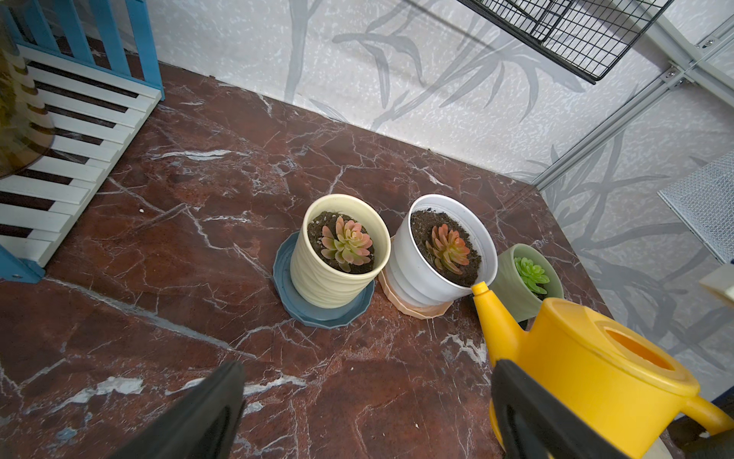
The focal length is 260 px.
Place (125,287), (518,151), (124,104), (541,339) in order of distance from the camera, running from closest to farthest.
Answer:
(541,339)
(125,287)
(124,104)
(518,151)

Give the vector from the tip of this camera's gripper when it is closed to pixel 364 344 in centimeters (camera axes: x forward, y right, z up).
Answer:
(23.4, -0.1, -8.9)

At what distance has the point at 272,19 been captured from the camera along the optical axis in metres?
0.444

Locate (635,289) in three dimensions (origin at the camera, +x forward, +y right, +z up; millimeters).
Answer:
(629, 662, -141)

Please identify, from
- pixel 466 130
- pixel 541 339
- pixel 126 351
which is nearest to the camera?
pixel 541 339

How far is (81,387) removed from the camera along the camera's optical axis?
213 mm

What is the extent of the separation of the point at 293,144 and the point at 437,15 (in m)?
0.345

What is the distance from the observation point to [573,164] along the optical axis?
778 millimetres

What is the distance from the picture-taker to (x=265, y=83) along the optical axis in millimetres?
520

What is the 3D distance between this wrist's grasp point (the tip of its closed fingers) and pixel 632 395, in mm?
197

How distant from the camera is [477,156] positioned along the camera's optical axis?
748 mm

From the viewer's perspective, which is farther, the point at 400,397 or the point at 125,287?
the point at 400,397

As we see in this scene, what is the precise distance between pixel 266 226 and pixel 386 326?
0.211m

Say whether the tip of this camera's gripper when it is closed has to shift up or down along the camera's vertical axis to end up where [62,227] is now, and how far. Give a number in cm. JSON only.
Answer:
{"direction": "up", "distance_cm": 5.1}

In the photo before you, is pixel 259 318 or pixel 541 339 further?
pixel 259 318

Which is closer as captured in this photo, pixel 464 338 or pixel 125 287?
pixel 125 287

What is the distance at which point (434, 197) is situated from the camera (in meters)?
0.352

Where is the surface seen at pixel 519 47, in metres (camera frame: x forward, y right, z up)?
(0.537, 0.322, 0.354)

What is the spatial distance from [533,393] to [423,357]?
0.303m

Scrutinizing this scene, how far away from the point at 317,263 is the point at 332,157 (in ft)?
0.950

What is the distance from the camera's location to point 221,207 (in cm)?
34.8

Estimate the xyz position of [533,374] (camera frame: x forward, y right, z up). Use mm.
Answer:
(212, 139, -113)

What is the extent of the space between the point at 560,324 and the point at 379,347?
0.671 feet

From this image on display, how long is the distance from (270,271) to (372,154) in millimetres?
327

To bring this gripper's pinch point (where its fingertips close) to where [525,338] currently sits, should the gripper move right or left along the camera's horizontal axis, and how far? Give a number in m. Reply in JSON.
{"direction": "right", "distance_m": 0.146}

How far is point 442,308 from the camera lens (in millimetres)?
393

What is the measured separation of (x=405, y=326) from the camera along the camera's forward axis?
366mm
